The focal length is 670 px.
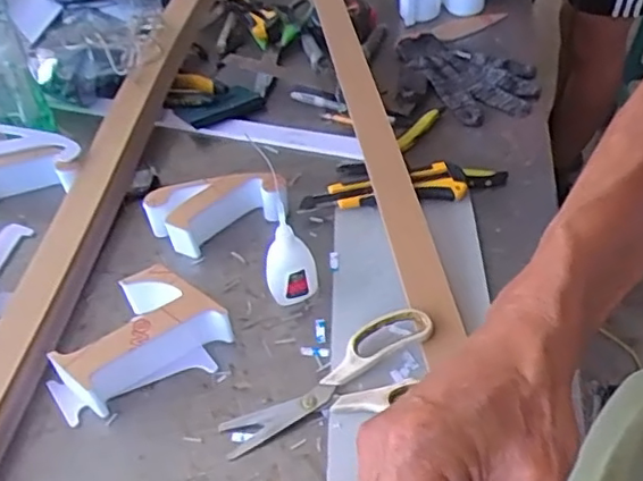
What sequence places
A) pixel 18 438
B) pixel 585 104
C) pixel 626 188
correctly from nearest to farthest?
pixel 626 188, pixel 18 438, pixel 585 104

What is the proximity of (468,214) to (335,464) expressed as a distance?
29.2cm

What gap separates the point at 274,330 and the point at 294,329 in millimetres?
18

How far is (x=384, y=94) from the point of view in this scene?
32.43 inches

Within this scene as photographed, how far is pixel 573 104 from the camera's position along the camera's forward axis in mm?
1399

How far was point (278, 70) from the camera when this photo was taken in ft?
2.785

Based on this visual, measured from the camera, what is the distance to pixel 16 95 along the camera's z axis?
0.747 metres

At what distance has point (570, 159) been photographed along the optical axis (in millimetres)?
1518

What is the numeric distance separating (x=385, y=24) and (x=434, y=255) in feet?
1.467

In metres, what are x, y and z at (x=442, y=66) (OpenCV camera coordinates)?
(0.152, -0.219, 0.843)

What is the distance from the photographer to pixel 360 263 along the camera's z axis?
0.635m

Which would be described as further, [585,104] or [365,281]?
[585,104]

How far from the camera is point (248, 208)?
0.676 m

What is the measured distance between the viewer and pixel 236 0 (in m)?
0.957

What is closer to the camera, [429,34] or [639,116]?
[639,116]

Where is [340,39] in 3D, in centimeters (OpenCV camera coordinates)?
(2.4, -26.0, 86.7)

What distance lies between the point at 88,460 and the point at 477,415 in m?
0.377

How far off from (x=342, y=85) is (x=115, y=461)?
0.493 metres

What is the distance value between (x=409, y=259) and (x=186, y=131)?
13.19 inches

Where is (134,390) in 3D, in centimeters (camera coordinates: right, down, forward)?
(-15.4, 12.4, 55.4)

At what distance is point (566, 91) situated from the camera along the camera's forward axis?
134.4cm

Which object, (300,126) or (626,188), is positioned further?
(300,126)

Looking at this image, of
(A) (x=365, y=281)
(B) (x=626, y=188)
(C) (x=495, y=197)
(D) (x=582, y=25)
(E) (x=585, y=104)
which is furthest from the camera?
(E) (x=585, y=104)
